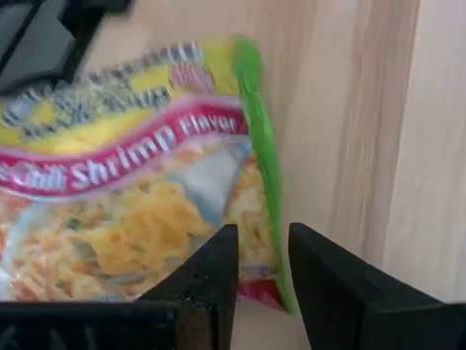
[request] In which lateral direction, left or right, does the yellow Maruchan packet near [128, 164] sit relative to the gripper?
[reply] Left
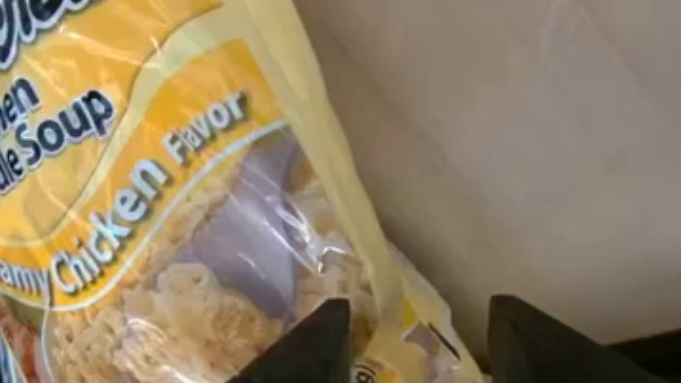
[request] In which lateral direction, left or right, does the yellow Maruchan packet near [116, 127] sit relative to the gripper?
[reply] Left
